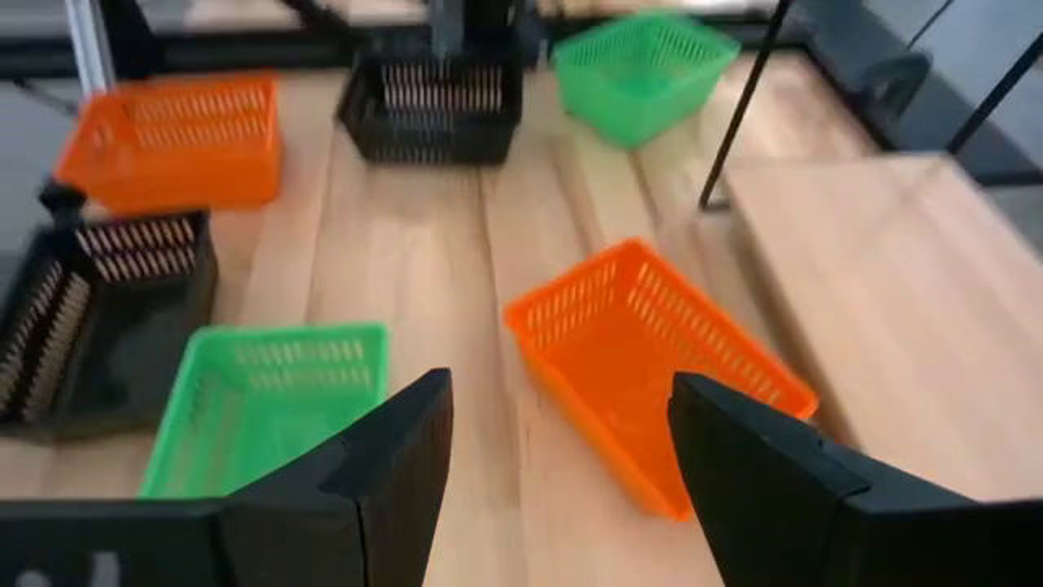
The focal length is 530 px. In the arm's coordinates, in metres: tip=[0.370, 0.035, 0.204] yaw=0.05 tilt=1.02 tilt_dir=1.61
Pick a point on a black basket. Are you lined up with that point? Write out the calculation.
Black basket: pixel (110, 294)
Spot straight below the gripper: (532, 584)
Offset right in the picture ~ -0.308 m
Offset up in the picture ~ 0.186 m
Picture right, in the arm's axes = (cos(yaw), sin(yaw)) = (cos(0.05), sin(0.05)) = (0.999, 0.050)
Picture up, in the arm's axes = (-sin(yaw), cos(yaw)) = (-0.050, 0.999)
Move = offset right * picture right + offset up * picture up = -0.308 * (0.999, 0.050) + 0.186 * (-0.050, 0.999) = (-0.317, 0.170) m
New position = tip + move = (0.370, 0.035) + (-0.317, 0.170) = (0.053, 0.205) m
Length of the move = sqrt((-0.317)**2 + 0.170**2) = 0.360 m
Lined up (within 0.02 m)? 0.360 >= 0.02, so no
